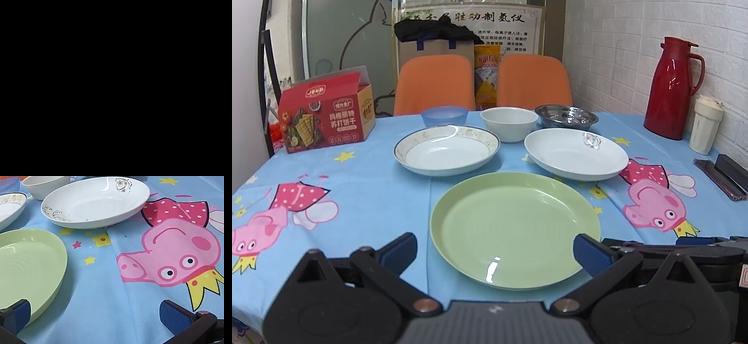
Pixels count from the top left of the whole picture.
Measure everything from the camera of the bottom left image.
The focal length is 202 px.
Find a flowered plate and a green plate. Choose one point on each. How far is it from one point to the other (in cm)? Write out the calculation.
Flowered plate: at (95, 206), depth ≈ 34.3 cm
Green plate: at (3, 275), depth ≈ 23.6 cm
Gap across the image ≈ 15.9 cm
Depth gap = 34.3 - 23.6 = 10.7 cm
Total distance = √(gap across the image² + depth gap²) = √(15.9² + 10.7²) = 19.2 cm
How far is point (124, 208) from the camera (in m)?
0.322
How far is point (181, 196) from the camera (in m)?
0.341
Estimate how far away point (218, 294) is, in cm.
16.6
